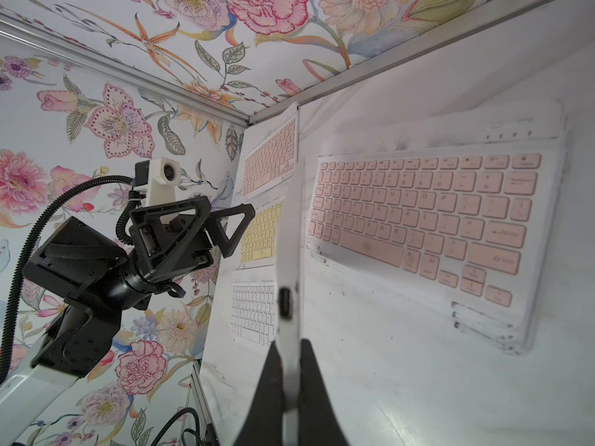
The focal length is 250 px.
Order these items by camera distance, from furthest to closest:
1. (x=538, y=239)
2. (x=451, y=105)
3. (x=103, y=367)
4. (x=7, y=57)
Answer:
1. (x=103, y=367)
2. (x=7, y=57)
3. (x=451, y=105)
4. (x=538, y=239)

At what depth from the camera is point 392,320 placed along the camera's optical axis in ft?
0.90

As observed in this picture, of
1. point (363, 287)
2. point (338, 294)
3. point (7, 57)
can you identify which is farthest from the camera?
point (7, 57)

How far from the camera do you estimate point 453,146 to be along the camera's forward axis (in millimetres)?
214

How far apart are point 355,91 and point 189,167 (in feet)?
1.74

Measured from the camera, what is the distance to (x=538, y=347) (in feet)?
0.60

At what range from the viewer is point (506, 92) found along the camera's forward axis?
0.21 m

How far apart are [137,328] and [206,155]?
50.5 centimetres

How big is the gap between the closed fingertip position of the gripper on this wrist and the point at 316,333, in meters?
0.29

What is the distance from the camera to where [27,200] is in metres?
0.54

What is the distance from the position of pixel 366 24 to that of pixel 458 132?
20.7 cm

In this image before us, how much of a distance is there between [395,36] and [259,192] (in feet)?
1.22

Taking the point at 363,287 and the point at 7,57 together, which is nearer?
the point at 363,287

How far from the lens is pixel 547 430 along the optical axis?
17.6 centimetres

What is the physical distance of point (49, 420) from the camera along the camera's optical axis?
2.056ft

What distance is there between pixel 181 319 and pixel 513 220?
828 millimetres

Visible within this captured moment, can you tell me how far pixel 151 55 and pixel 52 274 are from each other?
1.564ft

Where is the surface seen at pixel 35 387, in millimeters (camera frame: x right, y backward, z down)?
(-282, -262, 165)

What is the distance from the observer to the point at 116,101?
593mm

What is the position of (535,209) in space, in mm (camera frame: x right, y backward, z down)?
(158, -171, -9)

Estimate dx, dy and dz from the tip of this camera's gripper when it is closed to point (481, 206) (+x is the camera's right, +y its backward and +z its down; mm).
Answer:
(141, -96, -59)

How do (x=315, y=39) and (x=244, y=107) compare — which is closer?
(x=315, y=39)

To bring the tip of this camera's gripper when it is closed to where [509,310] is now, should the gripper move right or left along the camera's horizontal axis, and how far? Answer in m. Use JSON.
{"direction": "right", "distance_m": 0.146}

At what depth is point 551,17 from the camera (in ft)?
0.64

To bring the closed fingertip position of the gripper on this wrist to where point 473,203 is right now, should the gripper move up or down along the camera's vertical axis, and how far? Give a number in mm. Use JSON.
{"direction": "up", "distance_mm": 62}

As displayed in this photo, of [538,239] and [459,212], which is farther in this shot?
[459,212]

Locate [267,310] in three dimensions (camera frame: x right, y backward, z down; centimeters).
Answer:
(-6.0, -48.3, 15.5)
